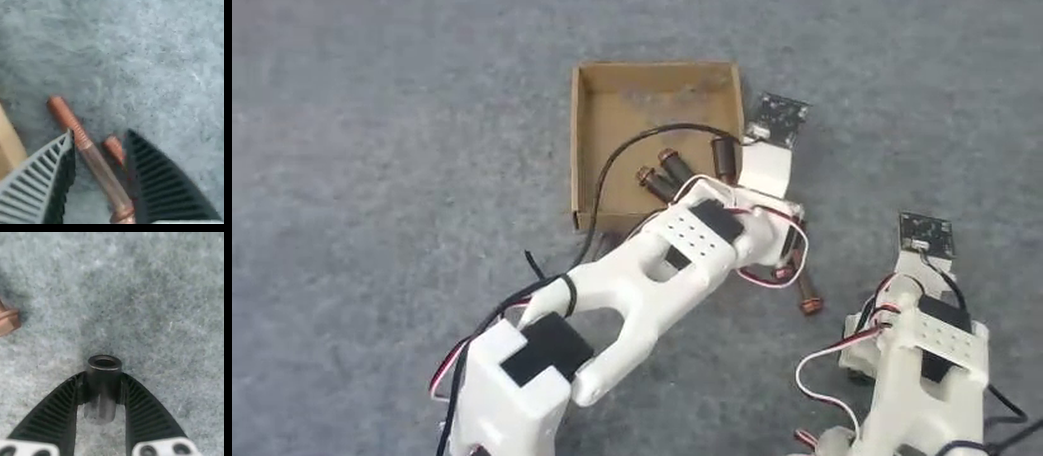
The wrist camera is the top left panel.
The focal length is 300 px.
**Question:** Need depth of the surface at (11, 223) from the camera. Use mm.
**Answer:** 82 mm

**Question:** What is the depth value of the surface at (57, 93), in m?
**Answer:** 0.142 m

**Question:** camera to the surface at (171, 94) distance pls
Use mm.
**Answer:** 156 mm

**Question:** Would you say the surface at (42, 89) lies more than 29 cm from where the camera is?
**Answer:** no

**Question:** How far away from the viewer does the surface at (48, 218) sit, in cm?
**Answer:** 8.8 cm

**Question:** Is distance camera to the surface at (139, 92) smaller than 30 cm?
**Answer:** yes

